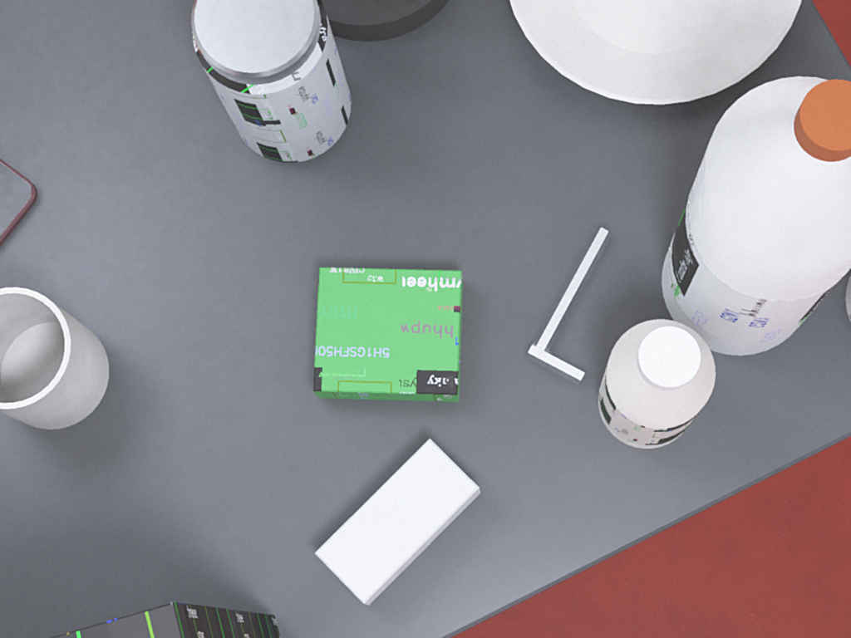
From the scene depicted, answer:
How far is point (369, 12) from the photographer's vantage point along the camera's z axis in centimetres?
98.1

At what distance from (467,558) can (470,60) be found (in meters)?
0.30

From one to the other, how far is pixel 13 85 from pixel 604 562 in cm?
101.9

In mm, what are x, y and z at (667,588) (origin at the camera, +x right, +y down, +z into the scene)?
(266, 297, 1827)

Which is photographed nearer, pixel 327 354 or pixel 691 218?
pixel 691 218

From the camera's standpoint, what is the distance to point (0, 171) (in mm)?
1002

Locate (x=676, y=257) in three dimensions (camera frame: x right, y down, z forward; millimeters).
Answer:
(134, -33, 888)

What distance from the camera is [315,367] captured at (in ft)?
3.11

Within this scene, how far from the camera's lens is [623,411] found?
0.86 meters

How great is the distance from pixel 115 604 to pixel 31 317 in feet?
0.57

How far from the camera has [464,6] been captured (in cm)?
101.5

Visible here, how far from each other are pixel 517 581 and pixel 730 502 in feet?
3.09

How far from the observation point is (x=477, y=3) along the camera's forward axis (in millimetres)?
1015

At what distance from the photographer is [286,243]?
99.2cm

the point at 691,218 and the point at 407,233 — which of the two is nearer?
the point at 691,218

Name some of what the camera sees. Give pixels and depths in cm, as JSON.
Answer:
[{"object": "bottle", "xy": [656, 383], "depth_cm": 81.3}, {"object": "block", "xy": [398, 522], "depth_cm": 92.2}]

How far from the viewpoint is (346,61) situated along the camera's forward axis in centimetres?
101.3
